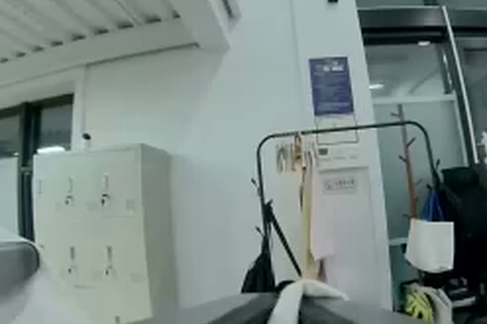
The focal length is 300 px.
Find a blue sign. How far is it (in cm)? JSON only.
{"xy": [330, 85], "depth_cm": 220.3}
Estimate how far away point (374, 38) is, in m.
2.64
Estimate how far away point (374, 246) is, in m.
2.07
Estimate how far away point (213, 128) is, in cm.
220.7
